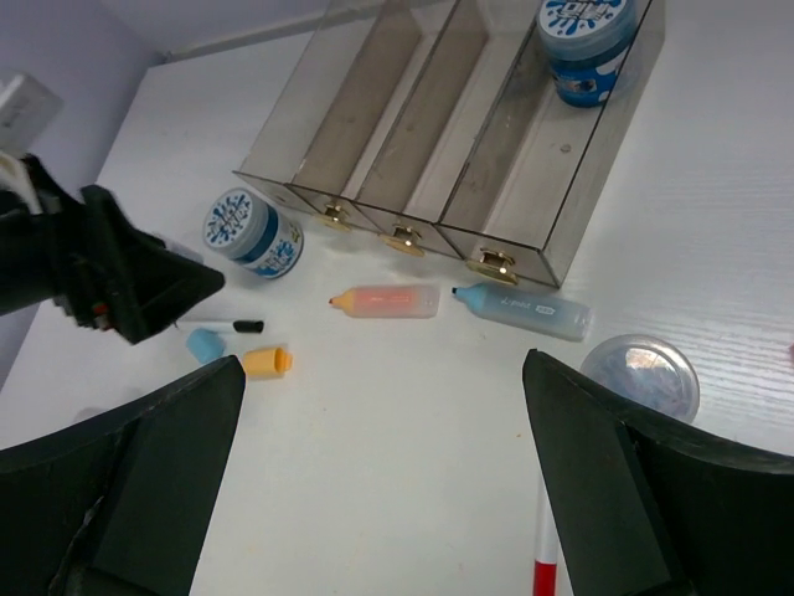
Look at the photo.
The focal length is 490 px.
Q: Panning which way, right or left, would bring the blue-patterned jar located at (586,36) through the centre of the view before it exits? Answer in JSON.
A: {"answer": "right"}
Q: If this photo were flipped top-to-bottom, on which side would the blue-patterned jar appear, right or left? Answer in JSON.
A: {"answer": "right"}
